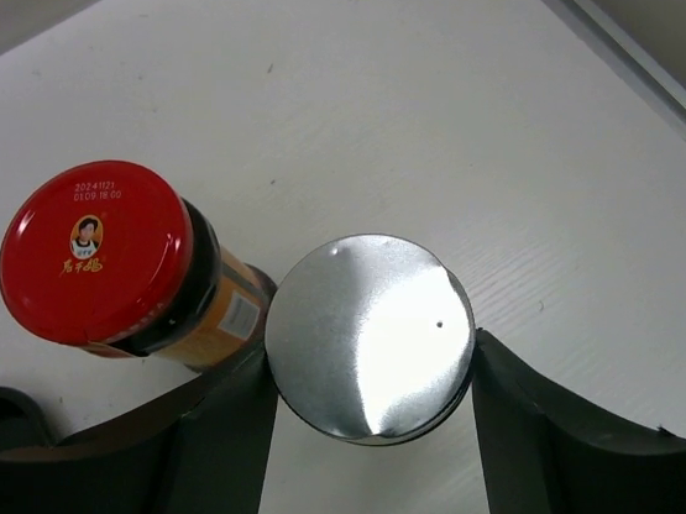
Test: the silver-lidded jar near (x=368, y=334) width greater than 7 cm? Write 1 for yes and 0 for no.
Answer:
0
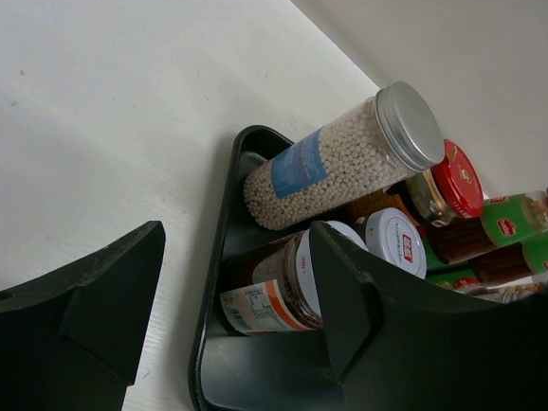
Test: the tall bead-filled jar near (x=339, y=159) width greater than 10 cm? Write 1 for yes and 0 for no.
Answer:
0
